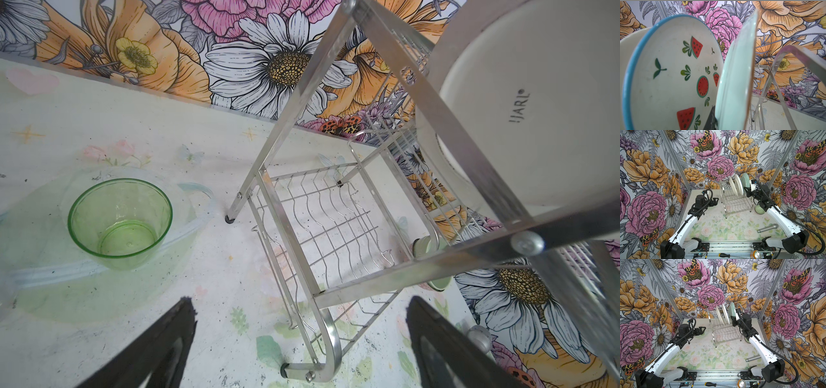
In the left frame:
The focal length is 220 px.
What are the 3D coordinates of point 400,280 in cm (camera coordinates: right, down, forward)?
(6.3, 5.6, 13.9)

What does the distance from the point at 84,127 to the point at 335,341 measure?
1.447ft

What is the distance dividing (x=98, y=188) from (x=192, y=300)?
169 millimetres

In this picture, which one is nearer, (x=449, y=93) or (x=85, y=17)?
(x=449, y=93)

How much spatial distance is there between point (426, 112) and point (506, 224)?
63 millimetres

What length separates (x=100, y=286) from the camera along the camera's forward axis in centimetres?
25.5

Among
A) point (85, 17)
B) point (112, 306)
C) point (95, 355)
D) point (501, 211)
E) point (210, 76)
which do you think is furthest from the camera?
point (210, 76)

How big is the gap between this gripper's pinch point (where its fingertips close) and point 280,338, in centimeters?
28.7

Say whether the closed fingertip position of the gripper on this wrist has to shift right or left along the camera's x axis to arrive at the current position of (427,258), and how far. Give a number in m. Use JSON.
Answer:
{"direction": "right", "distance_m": 0.072}

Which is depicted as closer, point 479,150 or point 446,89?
point 479,150

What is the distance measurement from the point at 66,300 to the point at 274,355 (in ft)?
0.832

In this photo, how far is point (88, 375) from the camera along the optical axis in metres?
0.217

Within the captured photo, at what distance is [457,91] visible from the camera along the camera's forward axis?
17.7cm

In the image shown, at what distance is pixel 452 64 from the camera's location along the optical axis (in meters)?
0.176

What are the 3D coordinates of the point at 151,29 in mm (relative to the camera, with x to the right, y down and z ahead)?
(-250, -245, 362)

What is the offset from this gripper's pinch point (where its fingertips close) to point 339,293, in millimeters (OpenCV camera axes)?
(33, 36, 95)

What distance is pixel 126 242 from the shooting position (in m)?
0.286

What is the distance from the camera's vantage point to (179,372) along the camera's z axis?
0.271ft

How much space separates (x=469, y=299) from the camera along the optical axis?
678 millimetres

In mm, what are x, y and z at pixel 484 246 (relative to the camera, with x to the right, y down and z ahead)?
(87, 27, 104)

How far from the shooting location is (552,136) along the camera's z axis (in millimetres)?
139

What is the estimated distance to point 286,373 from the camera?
0.987 feet

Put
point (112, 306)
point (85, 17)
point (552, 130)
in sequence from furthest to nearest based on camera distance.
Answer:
point (85, 17), point (112, 306), point (552, 130)

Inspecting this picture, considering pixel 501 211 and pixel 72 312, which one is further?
pixel 72 312

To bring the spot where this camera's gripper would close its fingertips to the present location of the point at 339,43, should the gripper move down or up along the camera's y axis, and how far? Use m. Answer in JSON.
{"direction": "up", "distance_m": 0.148}

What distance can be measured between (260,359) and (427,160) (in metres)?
0.321

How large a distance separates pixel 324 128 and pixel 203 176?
41.4 cm
